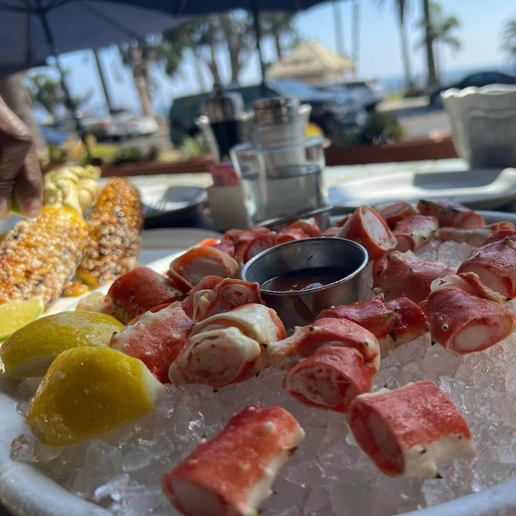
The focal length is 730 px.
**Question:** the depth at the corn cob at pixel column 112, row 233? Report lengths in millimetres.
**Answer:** 557 mm

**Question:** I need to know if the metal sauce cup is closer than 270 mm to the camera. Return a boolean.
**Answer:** False

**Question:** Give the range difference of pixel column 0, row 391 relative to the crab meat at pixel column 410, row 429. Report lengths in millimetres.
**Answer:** 60 mm

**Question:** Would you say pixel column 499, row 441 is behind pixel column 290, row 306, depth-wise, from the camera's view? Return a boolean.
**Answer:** False

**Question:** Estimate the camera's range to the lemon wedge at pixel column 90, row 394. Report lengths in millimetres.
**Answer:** 312 mm

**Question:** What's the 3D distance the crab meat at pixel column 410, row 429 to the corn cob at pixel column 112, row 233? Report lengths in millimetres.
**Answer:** 332 mm

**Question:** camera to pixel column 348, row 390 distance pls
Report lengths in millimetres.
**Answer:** 301 mm

